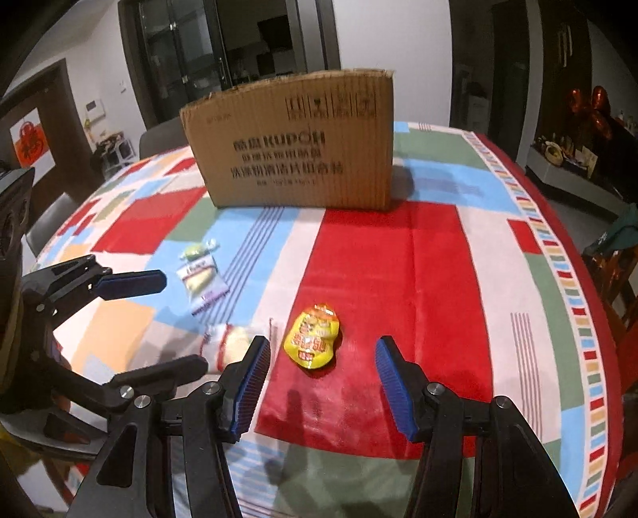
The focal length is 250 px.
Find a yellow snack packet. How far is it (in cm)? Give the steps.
Location: (313, 336)
Edge pixels: (299, 365), (330, 309)
Span in pixels = sqrt((330 - 299)**2 + (365 - 309)**2) = 64 px
Physical span ~ 4.4 cm
Distance = focal length * physical span / span in pixels = 250 * 4.4 / 64 = 17.2 cm
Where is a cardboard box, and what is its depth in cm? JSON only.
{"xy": [295, 139], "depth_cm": 21.5}
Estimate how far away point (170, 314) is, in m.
0.20
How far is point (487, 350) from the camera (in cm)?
14.8
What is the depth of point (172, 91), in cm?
120.7
